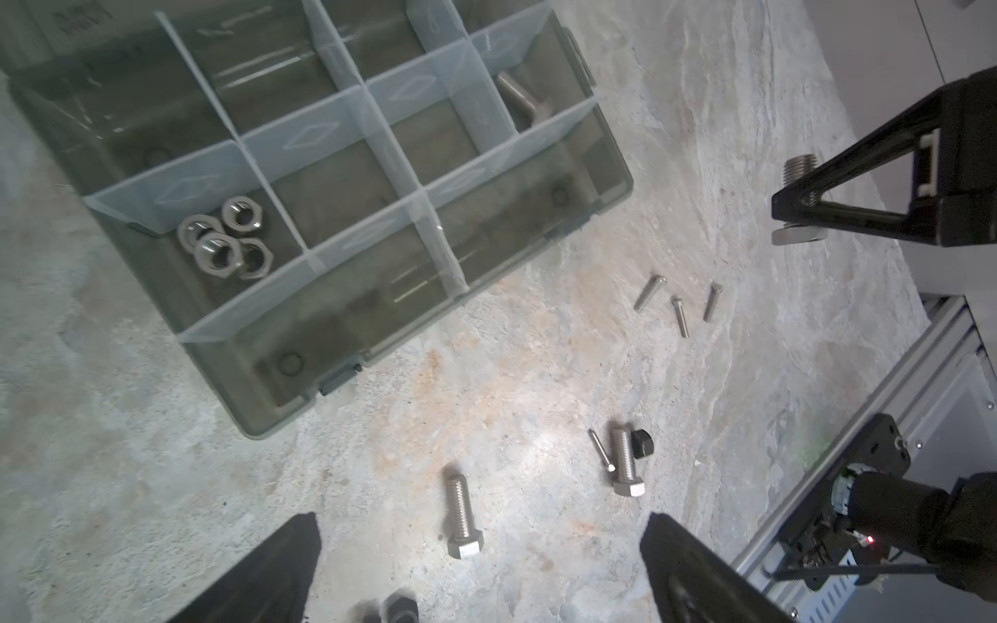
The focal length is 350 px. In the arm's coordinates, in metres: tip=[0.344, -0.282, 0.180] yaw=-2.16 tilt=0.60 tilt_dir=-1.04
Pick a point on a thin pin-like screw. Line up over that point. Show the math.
Thin pin-like screw: pixel (602, 451)
Spot straight below the gripper: (412, 419)
Gap right in the image: about 0.161 m
Gap up in the image: about -0.034 m
Image right, in the arm's axes = (cos(yaw), sin(yaw)) = (cos(-2.16), sin(-2.16)) = (-0.556, -0.831)
Image up, in the arm's axes = (-sin(yaw), cos(yaw)) = (0.831, -0.556)
Move = gap right * image right + gap up * image up = 0.161 * (-0.556, -0.831) + (-0.034) * (0.831, -0.556) = (-0.118, -0.115) m
Goal = tip + move = (0.344, -0.282) + (-0.118, -0.115) = (0.226, -0.397) m
Distance to move = sqrt((-0.118)^2 + (-0.115)^2) = 0.165 m
Lined up to begin with (within 0.02 m)? 0.165 >= 0.02, so no
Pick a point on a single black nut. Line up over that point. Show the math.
Single black nut: pixel (642, 443)
Spot straight below the gripper: (412, 419)
Gap right in the image: about 0.190 m
Gap up in the image: about -0.027 m
Image right, in the arm's axes = (cos(yaw), sin(yaw)) = (cos(-2.16), sin(-2.16)) = (-0.556, -0.831)
Image up, in the arm's axes = (-sin(yaw), cos(yaw)) = (0.831, -0.556)
Move = gap right * image right + gap up * image up = 0.190 * (-0.556, -0.831) + (-0.027) * (0.831, -0.556) = (-0.128, -0.143) m
Goal = tip + move = (0.344, -0.282) + (-0.128, -0.143) = (0.216, -0.425) m
Distance to move = sqrt((-0.128)^2 + (-0.143)^2) = 0.192 m
Lined up to begin with (within 0.02 m)? 0.192 >= 0.02, so no
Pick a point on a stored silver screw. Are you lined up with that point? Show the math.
Stored silver screw: pixel (518, 100)
Spot straight below the gripper: (412, 419)
Gap right in the image: about 0.081 m
Gap up in the image: about 0.236 m
Image right, in the arm's axes = (cos(yaw), sin(yaw)) = (cos(-2.16), sin(-2.16)) = (-0.556, -0.831)
Image up, in the arm's axes = (-sin(yaw), cos(yaw)) = (0.831, -0.556)
Move = gap right * image right + gap up * image up = 0.081 * (-0.556, -0.831) + 0.236 * (0.831, -0.556) = (0.151, -0.199) m
Goal = tip + move = (0.344, -0.282) + (0.151, -0.199) = (0.495, -0.481) m
Distance to move = sqrt(0.151^2 + (-0.199)^2) = 0.250 m
Lined up (within 0.02 m)? 0.250 >= 0.02, so no
